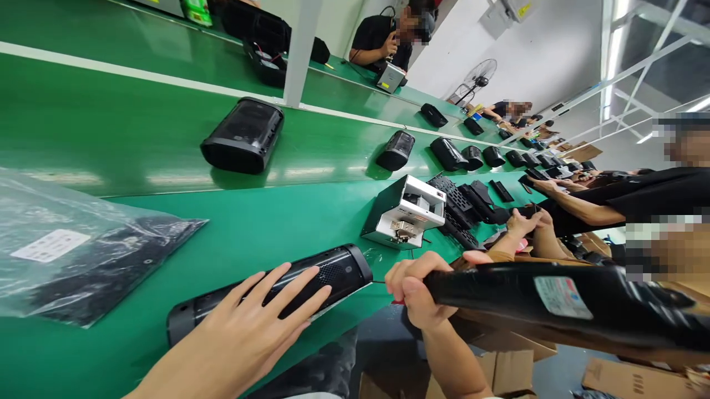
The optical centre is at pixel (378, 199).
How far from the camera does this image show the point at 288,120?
1.792 feet

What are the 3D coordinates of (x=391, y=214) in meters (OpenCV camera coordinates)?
(0.030, 0.046, 0.398)

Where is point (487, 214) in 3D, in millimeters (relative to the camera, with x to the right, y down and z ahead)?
(422, 81, 676)

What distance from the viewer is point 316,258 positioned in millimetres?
276

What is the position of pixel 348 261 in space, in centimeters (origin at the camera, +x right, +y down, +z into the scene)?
(-4.9, 13.5, 28.2)

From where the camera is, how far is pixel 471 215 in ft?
2.224

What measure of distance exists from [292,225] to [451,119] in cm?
225.7

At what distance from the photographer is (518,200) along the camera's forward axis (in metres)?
1.200

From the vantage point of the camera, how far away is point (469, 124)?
169.3 centimetres

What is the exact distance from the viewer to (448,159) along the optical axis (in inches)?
35.49

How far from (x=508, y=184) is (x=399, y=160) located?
1.080 m

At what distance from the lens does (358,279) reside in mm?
278

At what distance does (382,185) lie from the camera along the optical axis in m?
0.577

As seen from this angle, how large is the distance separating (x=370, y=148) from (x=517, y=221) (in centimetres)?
68.3

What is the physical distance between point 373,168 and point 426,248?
39.3 cm

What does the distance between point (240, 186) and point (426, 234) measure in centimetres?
51.6

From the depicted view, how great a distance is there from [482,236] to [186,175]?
96.1 cm

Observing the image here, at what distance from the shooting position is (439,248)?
53.9 centimetres

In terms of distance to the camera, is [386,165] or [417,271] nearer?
[417,271]
